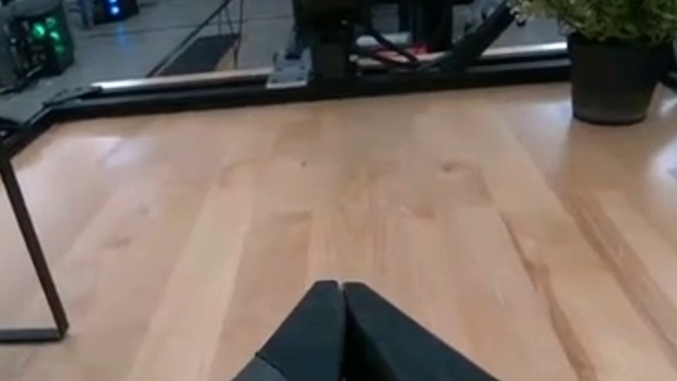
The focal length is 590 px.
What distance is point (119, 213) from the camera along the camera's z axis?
0.495 meters

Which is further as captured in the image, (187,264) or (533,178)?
(533,178)

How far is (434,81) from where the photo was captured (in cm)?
72.7

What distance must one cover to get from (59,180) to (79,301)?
0.235m

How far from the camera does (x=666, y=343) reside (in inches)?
12.42

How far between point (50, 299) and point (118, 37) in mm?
4948

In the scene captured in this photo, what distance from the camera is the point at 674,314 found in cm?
33.5

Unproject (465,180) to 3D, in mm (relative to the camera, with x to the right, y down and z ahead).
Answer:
(104, -8, 505)

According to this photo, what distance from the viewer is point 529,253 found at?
1.307 ft

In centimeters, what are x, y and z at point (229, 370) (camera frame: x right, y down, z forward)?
(-5.9, 9.8, 31.3)

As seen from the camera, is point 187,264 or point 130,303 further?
point 187,264

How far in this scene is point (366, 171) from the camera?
1.758 ft

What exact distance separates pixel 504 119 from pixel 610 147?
11.3 centimetres

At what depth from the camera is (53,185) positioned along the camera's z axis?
0.560 meters

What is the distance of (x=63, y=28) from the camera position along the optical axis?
4298mm

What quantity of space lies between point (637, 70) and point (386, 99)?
265 mm

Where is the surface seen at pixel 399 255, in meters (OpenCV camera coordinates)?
(0.040, 0.044, 0.406)

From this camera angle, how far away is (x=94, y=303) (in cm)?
37.8

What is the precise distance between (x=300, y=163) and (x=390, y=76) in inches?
8.89

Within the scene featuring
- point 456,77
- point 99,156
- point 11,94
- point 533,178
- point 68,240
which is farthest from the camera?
point 11,94

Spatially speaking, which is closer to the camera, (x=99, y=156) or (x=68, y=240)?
(x=68, y=240)

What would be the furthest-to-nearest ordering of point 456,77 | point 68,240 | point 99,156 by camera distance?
point 456,77, point 99,156, point 68,240

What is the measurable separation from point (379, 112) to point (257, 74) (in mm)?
210
